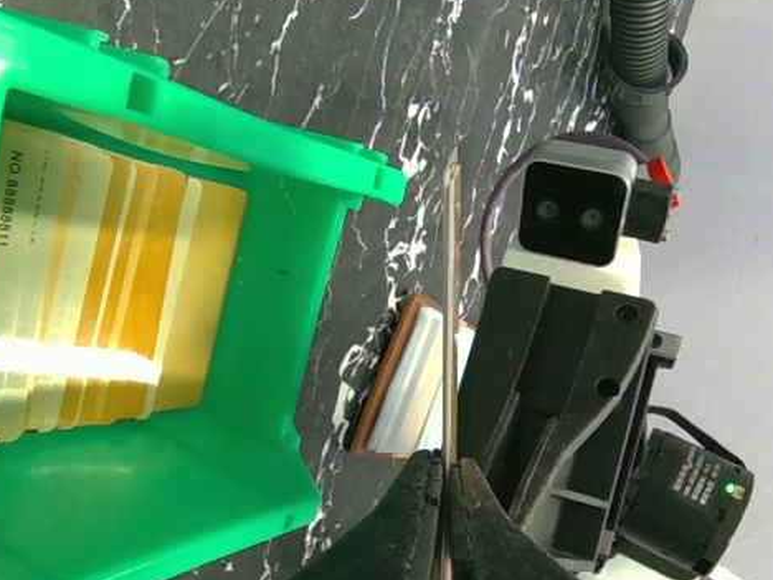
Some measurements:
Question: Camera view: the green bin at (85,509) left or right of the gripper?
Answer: Left, I think.

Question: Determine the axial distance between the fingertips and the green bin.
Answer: It's 1.3 centimetres.

